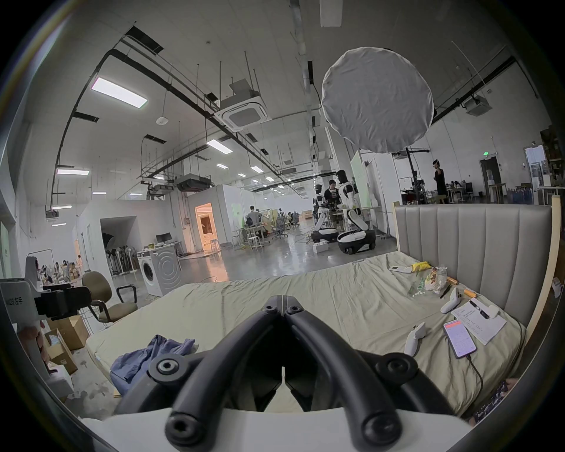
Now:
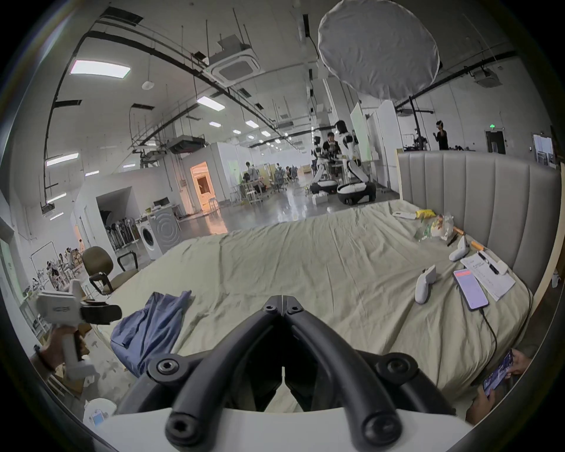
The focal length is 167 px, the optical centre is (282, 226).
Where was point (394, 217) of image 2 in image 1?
[391, 272]
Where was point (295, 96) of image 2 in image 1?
[298, 143]
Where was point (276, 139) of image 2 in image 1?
[279, 185]
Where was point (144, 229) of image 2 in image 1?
[145, 264]
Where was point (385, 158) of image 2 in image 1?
[384, 205]
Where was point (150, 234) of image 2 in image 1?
[151, 269]
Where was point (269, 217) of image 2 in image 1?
[270, 263]
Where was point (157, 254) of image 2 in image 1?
[156, 290]
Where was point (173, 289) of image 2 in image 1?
[176, 335]
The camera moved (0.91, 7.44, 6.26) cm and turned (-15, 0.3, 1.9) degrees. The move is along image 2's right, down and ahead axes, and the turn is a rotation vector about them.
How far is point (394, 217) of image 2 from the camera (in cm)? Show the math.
Match in image 1: (391, 272)
Lens distortion: too large to triangulate
Depth by eye: about 80.0 cm
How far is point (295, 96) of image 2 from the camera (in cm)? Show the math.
Match in image 1: (298, 143)
Lens distortion: too large to triangulate
Depth by eye: about 633.9 cm
